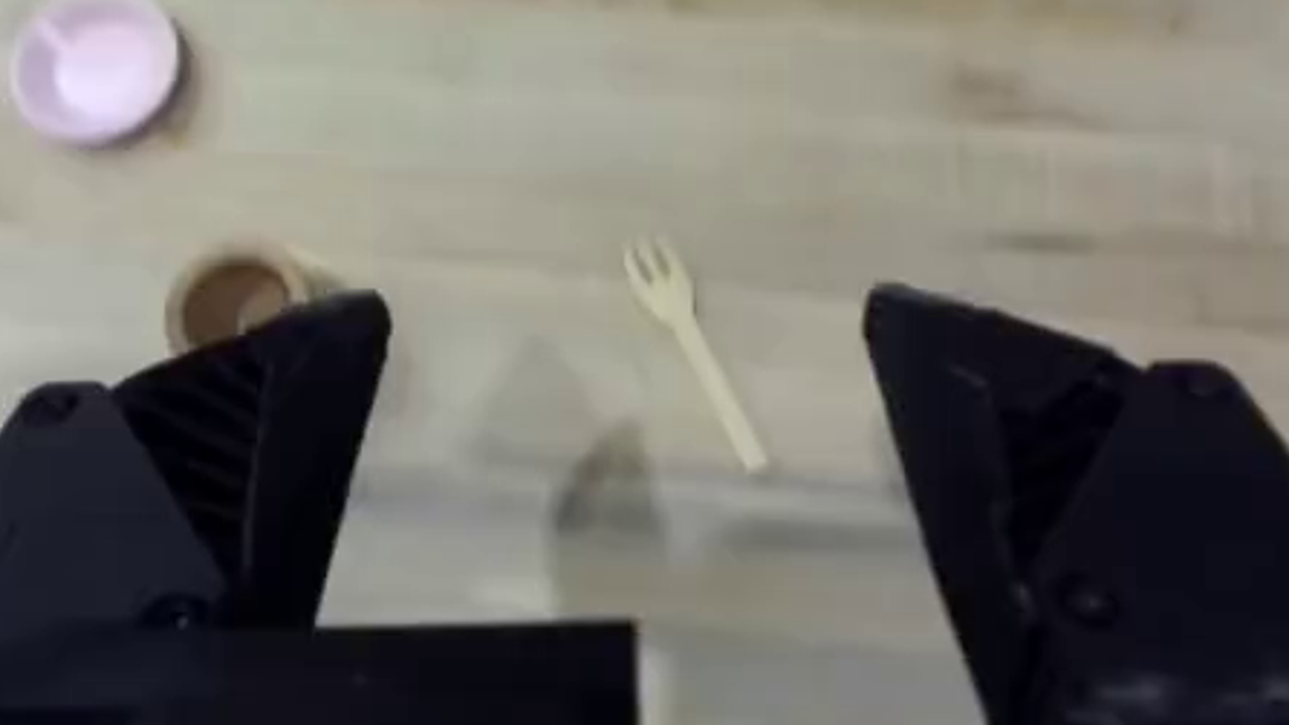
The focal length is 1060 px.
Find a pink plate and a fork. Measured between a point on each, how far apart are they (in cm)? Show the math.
Pink plate: at (99, 41), depth ≈ 51.0 cm
Fork: at (651, 264), depth ≈ 47.5 cm
Gap in the image plane ≈ 28.6 cm
Depth gap = 51.0 - 47.5 = 3.5 cm
Distance = √(gap in the image plane² + depth gap²) = √(28.6² + 3.5²) = 28.8 cm
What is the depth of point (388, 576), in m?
0.443
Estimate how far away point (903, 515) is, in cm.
44.4
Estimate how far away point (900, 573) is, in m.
0.438
